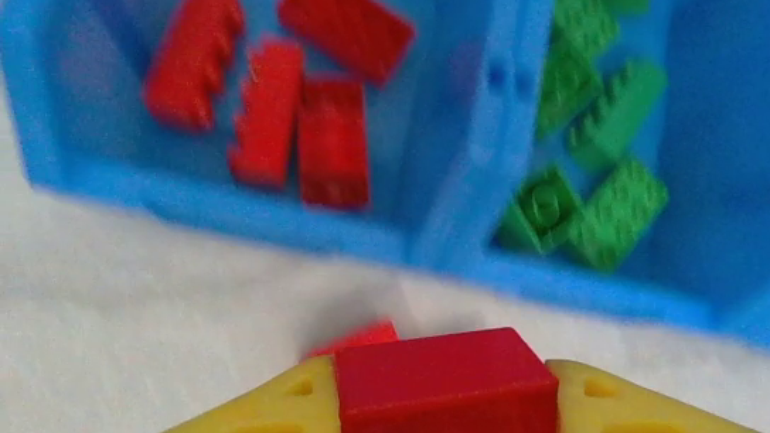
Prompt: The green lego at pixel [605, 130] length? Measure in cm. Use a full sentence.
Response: The estimated length of the green lego at pixel [605, 130] is 7.2 cm.

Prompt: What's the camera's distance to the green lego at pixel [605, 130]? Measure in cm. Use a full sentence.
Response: The green lego at pixel [605, 130] appears at a camera distance of 29.6 cm.

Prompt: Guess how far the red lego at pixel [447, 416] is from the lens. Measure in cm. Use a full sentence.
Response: In this image, the depth of the red lego at pixel [447, 416] is roughly 7.2 cm.

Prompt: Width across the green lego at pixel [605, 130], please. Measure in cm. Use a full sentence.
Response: A grasp on the green lego at pixel [605, 130] requires a jaw opening of about 2.8 cm.

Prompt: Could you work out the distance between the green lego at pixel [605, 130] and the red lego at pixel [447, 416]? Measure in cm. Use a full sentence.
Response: The distance separating the green lego at pixel [605, 130] and the red lego at pixel [447, 416] is roughly 24.6 cm.

